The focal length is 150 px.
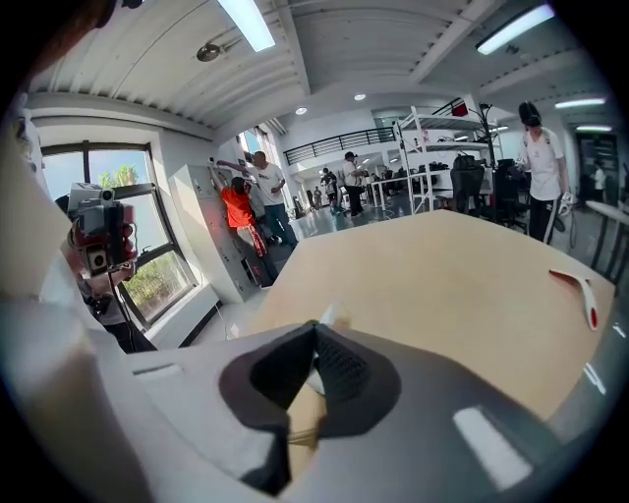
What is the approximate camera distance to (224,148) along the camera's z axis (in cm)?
246.1

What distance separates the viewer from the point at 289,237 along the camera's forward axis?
261.7cm

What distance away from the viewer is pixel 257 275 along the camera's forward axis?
6.634ft

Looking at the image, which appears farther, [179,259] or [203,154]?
[203,154]

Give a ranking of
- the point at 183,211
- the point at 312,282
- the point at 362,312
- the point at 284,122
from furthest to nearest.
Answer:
the point at 284,122
the point at 183,211
the point at 312,282
the point at 362,312

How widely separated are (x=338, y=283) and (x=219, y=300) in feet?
6.92

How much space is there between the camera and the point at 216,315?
5.447 ft

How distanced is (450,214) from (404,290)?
75.4cm

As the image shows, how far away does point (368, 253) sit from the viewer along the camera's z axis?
556 mm

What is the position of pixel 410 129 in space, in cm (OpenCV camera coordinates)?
(160.2, -205.6, 183.4)

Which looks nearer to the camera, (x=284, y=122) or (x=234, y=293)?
(x=234, y=293)

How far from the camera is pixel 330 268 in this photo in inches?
21.08

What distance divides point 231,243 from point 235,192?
66.3cm

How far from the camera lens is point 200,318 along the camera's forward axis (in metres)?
1.48

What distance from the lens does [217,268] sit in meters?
1.64

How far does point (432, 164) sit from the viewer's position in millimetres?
1686

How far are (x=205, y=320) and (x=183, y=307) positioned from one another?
0.36 meters

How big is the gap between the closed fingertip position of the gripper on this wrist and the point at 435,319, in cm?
27.5

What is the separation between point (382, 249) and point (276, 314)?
0.45 metres

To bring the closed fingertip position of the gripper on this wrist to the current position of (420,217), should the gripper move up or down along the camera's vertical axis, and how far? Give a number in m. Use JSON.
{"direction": "up", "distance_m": 0.250}

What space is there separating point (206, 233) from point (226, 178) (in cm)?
89.7

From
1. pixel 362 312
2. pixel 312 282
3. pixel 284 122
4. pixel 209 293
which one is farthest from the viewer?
pixel 284 122

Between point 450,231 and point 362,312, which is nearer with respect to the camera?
point 362,312

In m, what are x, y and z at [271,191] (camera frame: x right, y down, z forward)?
(-0.732, -0.981, 2.304)

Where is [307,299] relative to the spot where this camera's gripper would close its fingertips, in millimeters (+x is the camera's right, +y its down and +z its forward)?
(-18, 87, 301)

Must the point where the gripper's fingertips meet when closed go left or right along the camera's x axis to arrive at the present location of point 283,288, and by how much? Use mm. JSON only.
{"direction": "left", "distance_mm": 104}

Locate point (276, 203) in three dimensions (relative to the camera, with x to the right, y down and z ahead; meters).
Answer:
(-0.671, -0.792, 2.423)
